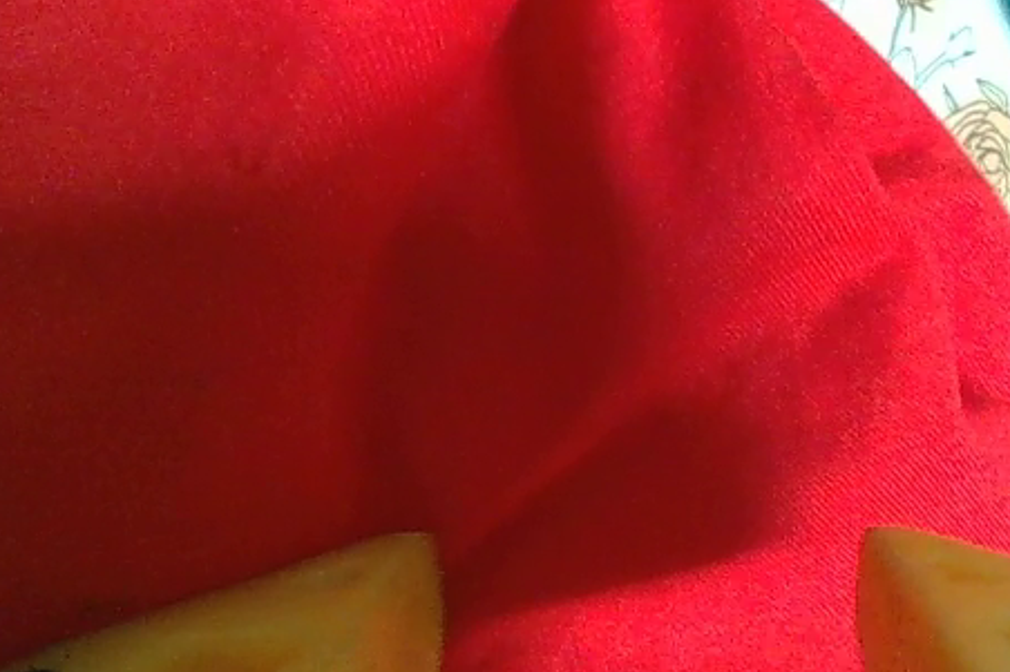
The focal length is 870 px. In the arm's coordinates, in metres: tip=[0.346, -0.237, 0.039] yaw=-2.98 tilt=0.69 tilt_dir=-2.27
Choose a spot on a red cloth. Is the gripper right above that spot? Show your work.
Red cloth: pixel (387, 166)
Going straight down, the gripper lands at: (644, 567)
Offset right in the picture ≈ -0.024 m
Offset up in the picture ≈ 0.043 m
Picture right, in the arm's axes = (cos(yaw), sin(yaw)) = (cos(-2.98), sin(-2.98)) = (-0.987, -0.161)
Picture up, in the arm's axes = (-sin(yaw), cos(yaw)) = (0.161, -0.987)
Move = offset right * picture right + offset up * picture up = -0.024 * (-0.987, -0.161) + 0.043 * (0.161, -0.987) = (0.031, -0.039) m
Goal = tip + move = (0.346, -0.237) + (0.031, -0.039) = (0.377, -0.276) m
Length of the move = sqrt(0.031^2 + (-0.039)^2) = 0.050 m
Lined up (within 0.02 m)? 0.050 >= 0.02, so no
